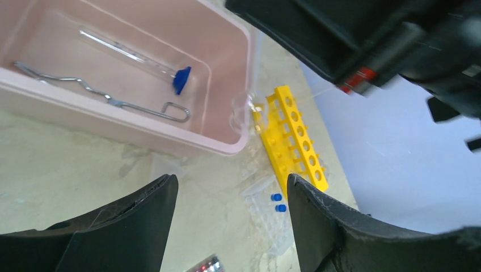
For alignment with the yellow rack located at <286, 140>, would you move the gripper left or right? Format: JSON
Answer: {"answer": "right"}
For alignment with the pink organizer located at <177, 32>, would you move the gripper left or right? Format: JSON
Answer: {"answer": "left"}
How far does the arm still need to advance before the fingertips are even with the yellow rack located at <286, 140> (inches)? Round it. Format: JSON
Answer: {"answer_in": 12}
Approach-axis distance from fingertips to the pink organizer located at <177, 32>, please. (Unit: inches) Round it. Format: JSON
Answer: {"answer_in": 12}
